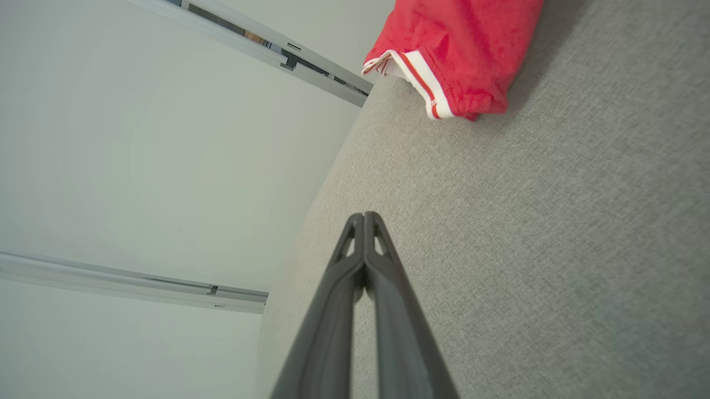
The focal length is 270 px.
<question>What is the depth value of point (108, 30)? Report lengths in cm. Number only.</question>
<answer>64.1</answer>
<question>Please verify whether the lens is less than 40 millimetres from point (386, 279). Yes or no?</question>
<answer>no</answer>
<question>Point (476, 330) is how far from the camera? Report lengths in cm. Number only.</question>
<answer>17.2</answer>
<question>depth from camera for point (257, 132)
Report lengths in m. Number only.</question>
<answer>0.840</answer>
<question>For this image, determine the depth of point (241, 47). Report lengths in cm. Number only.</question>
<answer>70.6</answer>
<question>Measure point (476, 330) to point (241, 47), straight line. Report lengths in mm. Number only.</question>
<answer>806</answer>
